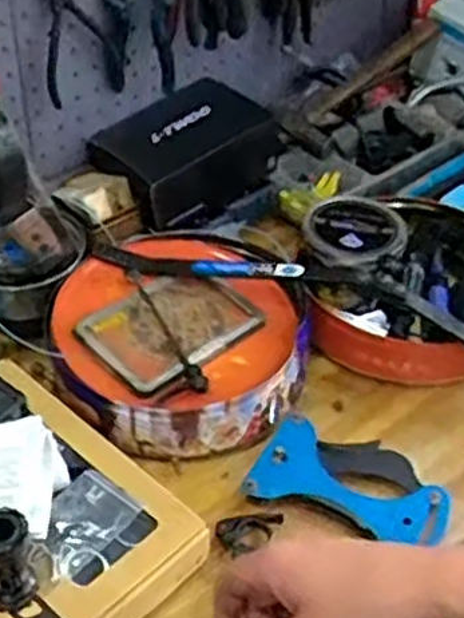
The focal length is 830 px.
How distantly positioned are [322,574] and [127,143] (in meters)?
0.706

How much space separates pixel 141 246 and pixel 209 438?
0.278 meters

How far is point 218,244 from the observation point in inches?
41.27

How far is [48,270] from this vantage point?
101.2cm

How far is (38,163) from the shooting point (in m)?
1.079

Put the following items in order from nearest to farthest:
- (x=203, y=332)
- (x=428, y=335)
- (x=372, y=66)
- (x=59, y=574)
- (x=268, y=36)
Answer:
(x=59, y=574)
(x=203, y=332)
(x=428, y=335)
(x=268, y=36)
(x=372, y=66)

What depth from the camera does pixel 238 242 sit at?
41.63 inches

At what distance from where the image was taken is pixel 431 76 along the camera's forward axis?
1.358 metres

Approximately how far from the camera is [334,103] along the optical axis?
1313 mm

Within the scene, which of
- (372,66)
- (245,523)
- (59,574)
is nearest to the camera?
(59,574)

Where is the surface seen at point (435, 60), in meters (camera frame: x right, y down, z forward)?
(0.307, -0.376, 1.358)

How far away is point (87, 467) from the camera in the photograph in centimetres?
79.3

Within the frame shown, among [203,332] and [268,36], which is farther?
[268,36]

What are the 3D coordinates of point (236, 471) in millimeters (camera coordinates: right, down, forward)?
(4, 174, 885)

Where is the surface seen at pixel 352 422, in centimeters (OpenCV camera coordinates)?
(14.0, 13.4, 98.9)

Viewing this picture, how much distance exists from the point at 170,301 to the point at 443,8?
728 mm

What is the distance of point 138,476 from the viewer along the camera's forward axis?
31.52 inches

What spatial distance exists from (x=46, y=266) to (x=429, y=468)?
50.5cm

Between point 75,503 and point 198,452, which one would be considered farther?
point 198,452

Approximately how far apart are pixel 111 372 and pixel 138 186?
301mm

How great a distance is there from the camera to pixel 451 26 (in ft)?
4.429

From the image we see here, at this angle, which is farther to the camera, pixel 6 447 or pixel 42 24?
pixel 42 24

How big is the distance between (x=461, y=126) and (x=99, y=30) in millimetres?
618
